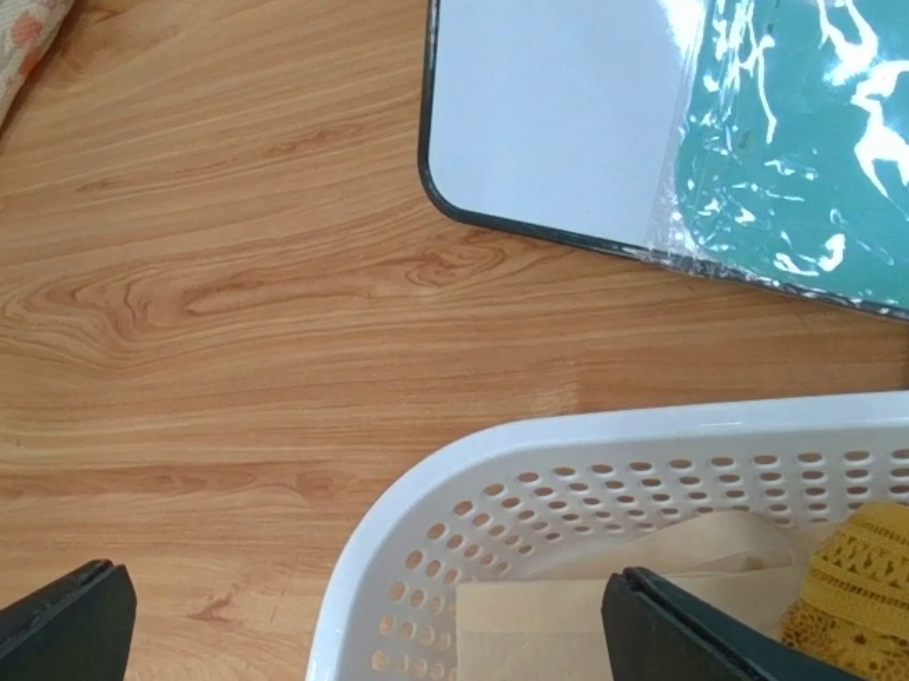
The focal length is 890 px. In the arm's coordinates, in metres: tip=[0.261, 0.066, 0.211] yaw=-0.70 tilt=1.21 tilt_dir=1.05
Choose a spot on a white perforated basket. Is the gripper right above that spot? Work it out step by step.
White perforated basket: pixel (409, 663)
Going straight down, the gripper lands at: (572, 650)
Gap right in the picture ≈ -0.055 m
Gap up in the picture ≈ -0.002 m
Picture right, in the arm's axes = (cos(yaw), sin(yaw)) = (cos(-0.70), sin(-0.70)) = (0.765, -0.644)
Picture up, in the arm's axes = (-sin(yaw), cos(yaw)) = (0.644, 0.765)
Move = gap right × picture right + gap up × picture up = -0.055 × (0.765, -0.644) + (-0.002) × (0.644, 0.765) = (-0.043, 0.034) m
New position = tip + move = (0.261, 0.066) + (-0.043, 0.034) = (0.218, 0.100) m
Distance to move = √((-0.043)² + 0.034²) = 0.055 m
Lined up (within 0.02 m)? 0.055 ≥ 0.02, so no
